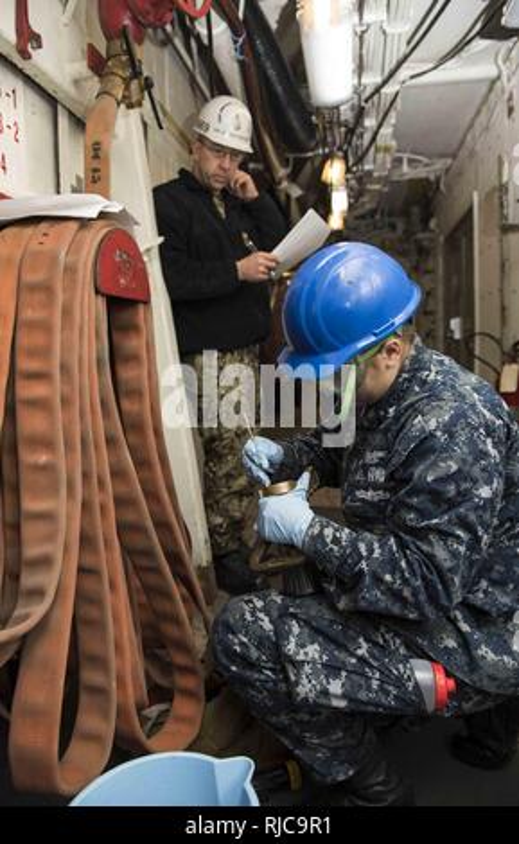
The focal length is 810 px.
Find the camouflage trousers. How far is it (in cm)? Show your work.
Pixel: (320, 677)
Edges: (216, 627), (485, 706)
Size in the image = sqrt((485 - 216)^2 + (706 - 627)^2) = 280 px
Actual size: about 54.5 cm
Distance from the camera = focal length * actual size / size in the image = 810 * 54.5 / 280 = 157.7 cm
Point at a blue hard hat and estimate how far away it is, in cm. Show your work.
Pixel: (345, 304)
Edges: (279, 358), (399, 264)
Size in the image = sqrt((399 - 279)^2 + (358 - 264)^2) = 152 px
Actual size: about 29.4 cm
Distance from the camera = focal length * actual size / size in the image = 810 * 29.4 / 152 = 156.7 cm
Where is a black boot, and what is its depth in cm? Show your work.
Pixel: (369, 787)
Edges: (313, 796), (408, 783)
Size in the image = sqrt((408 - 313)^2 + (796 - 783)^2) = 96 px
Actual size: about 18.8 cm
Distance from the camera = focal length * actual size / size in the image = 810 * 18.8 / 96 = 158.6 cm
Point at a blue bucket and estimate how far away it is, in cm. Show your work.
Pixel: (173, 783)
Edges: (78, 794), (250, 778)
Size in the image = sqrt((250 - 78)^2 + (794 - 778)^2) = 173 px
Actual size: about 28.1 cm
Distance from the camera = focal length * actual size / size in the image = 810 * 28.1 / 173 = 131.6 cm
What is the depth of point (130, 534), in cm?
160.1
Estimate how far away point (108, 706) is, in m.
1.461
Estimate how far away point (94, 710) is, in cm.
147.6
